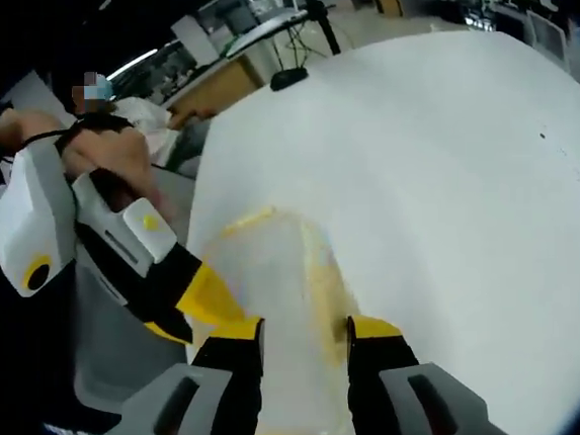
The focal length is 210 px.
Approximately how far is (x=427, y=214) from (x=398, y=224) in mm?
32

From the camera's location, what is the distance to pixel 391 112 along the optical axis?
0.863ft

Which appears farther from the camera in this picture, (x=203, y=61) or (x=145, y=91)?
(x=203, y=61)

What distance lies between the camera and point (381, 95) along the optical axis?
0.960ft

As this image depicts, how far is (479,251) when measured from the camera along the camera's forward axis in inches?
5.37

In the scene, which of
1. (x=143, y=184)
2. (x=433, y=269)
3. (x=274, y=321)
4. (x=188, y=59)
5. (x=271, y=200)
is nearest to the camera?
(x=143, y=184)

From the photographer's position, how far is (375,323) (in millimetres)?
85

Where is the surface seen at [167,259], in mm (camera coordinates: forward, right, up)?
(98, -64, -22)

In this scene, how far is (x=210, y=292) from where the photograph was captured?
4.29 inches

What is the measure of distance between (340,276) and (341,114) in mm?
249

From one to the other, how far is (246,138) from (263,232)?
0.749 ft

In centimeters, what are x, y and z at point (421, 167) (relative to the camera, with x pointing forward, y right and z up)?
(20.4, 14.7, 5.6)

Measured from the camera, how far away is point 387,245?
0.610ft

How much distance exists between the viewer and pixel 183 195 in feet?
1.299

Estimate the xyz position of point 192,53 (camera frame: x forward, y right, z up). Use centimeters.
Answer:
(379.5, -252.6, 409.6)

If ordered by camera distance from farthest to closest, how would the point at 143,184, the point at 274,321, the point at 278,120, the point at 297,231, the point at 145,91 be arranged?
the point at 145,91, the point at 278,120, the point at 297,231, the point at 274,321, the point at 143,184

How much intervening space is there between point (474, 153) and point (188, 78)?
237.5cm

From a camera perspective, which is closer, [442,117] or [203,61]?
[442,117]

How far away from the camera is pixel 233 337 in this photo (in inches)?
3.15

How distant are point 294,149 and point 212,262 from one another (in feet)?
0.667

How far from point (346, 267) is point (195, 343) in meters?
0.216

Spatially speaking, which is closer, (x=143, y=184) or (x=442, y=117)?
(x=143, y=184)

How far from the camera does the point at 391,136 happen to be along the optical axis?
0.800ft
